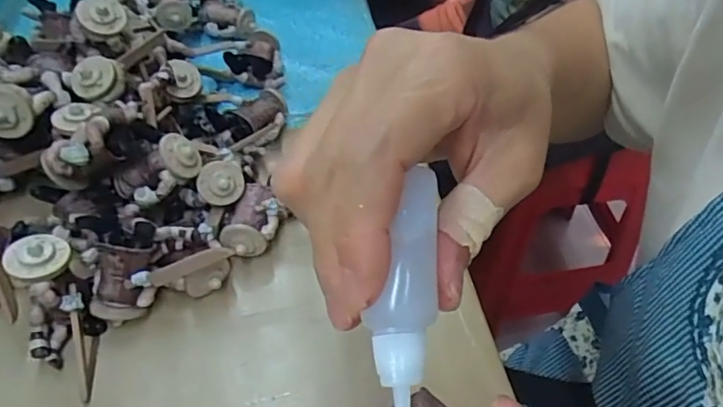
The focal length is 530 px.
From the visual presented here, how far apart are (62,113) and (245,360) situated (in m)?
0.177

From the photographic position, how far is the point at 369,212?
0.144m

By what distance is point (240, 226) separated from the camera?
331 mm

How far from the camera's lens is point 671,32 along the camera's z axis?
269 millimetres

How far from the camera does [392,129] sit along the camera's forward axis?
5.60 inches

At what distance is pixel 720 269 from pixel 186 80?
0.354 m

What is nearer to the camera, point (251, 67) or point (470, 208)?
point (470, 208)

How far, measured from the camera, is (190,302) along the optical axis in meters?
0.326

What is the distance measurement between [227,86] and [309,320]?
0.239 meters

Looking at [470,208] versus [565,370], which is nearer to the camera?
[470,208]

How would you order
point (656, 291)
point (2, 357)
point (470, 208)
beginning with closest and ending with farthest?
point (470, 208)
point (656, 291)
point (2, 357)

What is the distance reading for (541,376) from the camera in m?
0.384

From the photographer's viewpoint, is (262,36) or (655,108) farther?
(262,36)

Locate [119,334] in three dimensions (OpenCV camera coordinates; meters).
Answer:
(-0.133, 0.074, 0.317)

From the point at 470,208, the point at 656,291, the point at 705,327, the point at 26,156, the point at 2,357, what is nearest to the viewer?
the point at 470,208

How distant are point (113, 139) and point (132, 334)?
10.8 cm

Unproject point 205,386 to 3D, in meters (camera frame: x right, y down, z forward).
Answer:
(-0.081, 0.098, 0.295)

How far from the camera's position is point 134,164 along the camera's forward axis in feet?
1.087

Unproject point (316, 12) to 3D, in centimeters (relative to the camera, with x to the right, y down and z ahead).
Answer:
(-4.2, -19.5, 56.7)

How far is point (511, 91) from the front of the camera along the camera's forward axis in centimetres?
16.8

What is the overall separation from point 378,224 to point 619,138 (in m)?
0.261

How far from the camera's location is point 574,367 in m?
0.379

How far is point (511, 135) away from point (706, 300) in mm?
129
